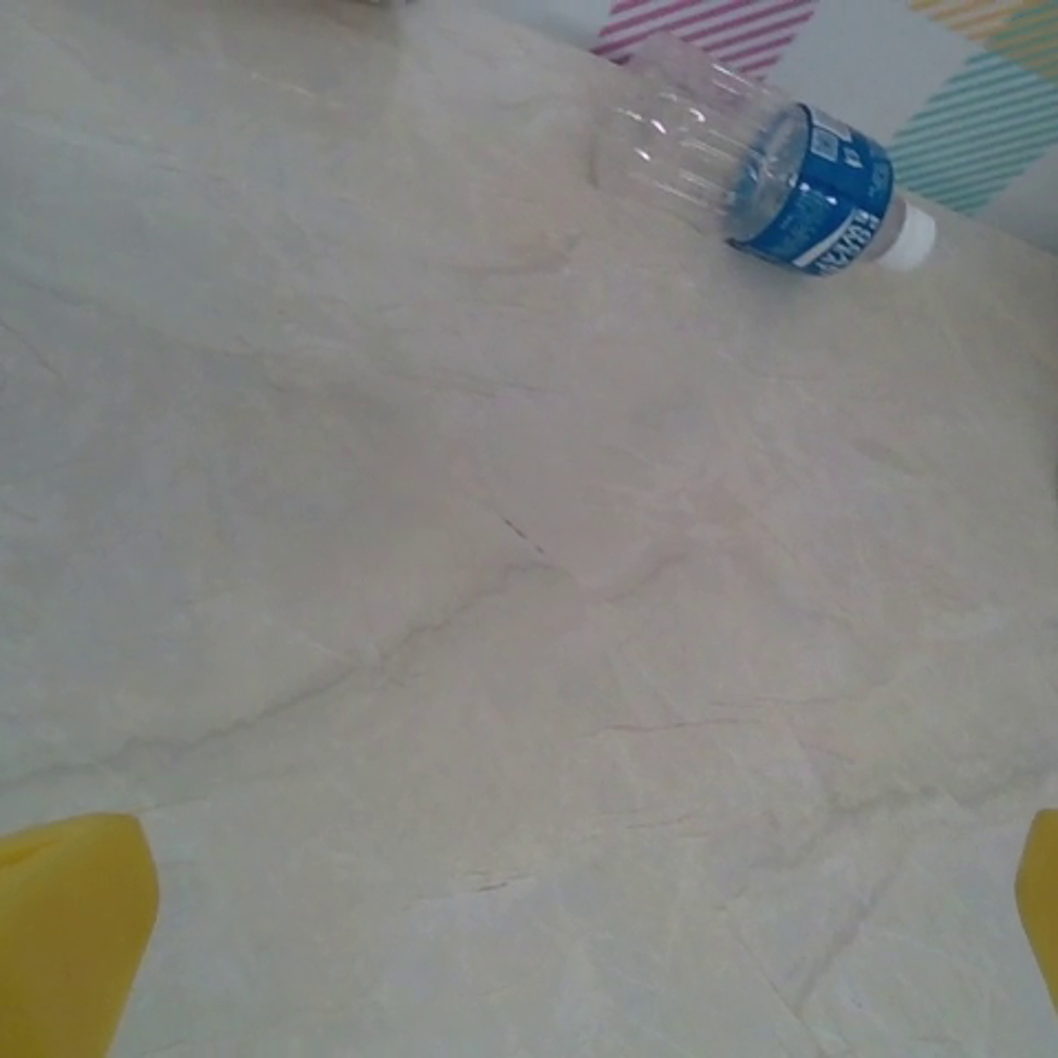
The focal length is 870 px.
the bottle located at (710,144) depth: 16.4 inches
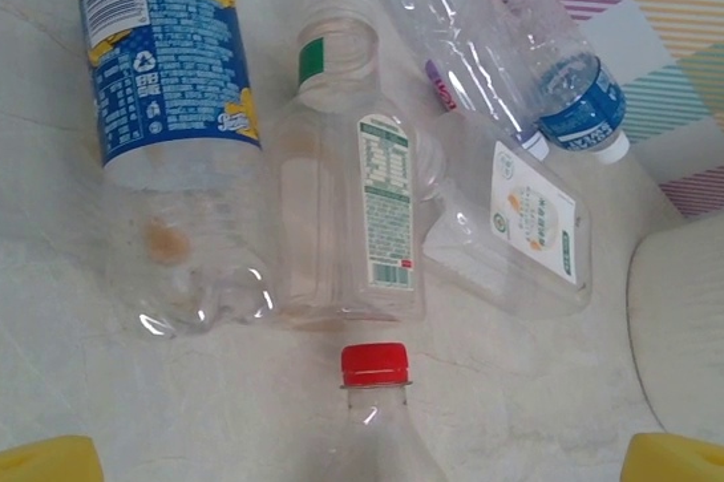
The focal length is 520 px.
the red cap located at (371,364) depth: 8.8 inches
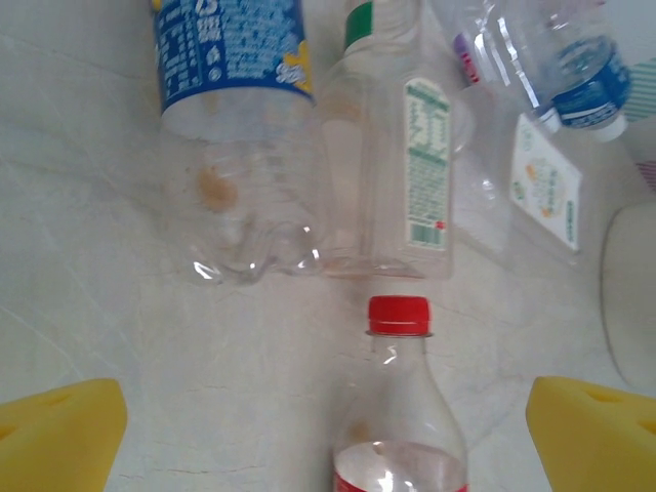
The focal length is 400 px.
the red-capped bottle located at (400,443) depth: 6.9 inches
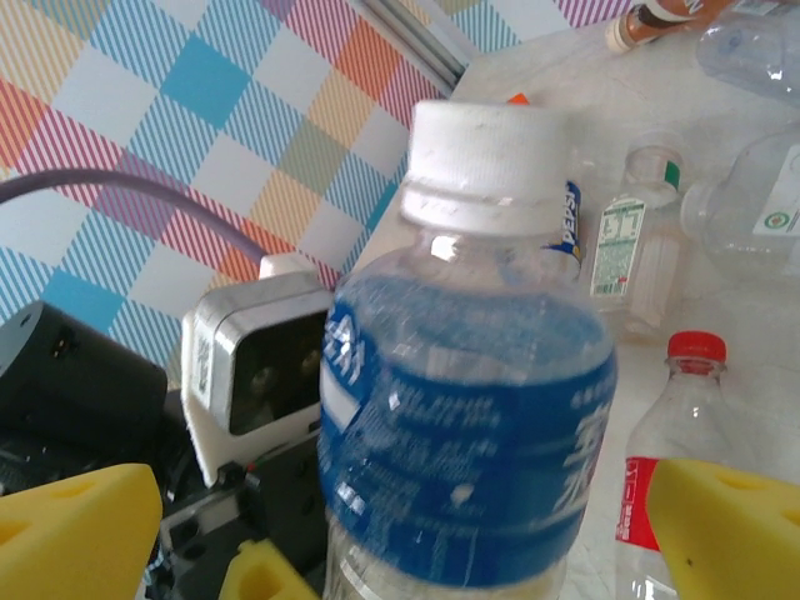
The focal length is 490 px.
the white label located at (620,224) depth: 13.5 inches
